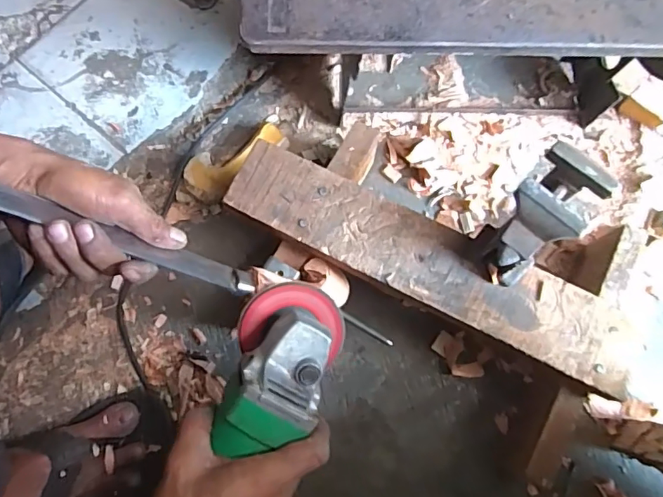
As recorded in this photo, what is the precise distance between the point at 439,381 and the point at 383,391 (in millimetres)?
64

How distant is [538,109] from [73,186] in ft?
1.811

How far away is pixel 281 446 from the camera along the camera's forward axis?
0.348 metres

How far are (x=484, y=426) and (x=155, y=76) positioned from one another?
0.573 metres

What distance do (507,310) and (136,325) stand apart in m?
0.392

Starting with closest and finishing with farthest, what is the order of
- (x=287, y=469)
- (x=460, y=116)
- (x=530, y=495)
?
(x=287, y=469) < (x=530, y=495) < (x=460, y=116)

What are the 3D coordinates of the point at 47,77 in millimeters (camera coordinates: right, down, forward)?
(-359, -217, 609)

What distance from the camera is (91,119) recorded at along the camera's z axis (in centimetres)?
60.1

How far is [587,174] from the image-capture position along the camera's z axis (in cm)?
42.6

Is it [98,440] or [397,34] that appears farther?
[98,440]

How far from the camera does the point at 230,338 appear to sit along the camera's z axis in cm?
55.4

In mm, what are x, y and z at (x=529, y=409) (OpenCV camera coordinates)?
(210, 172, 544)

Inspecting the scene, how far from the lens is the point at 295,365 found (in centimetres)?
36.7

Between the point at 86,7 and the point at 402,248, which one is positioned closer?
the point at 402,248

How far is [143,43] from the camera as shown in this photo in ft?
2.079

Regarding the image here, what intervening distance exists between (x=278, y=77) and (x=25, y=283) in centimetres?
39.0

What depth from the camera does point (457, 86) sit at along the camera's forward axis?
0.652m

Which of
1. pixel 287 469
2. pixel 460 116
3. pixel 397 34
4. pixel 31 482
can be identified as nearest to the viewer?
pixel 287 469

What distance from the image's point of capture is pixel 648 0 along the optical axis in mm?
410

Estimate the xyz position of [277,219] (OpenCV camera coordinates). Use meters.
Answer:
(-0.053, -0.029, 0.484)

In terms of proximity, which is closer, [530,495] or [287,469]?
[287,469]

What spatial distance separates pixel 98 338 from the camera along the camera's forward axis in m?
0.546

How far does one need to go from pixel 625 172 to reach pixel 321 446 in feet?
1.681
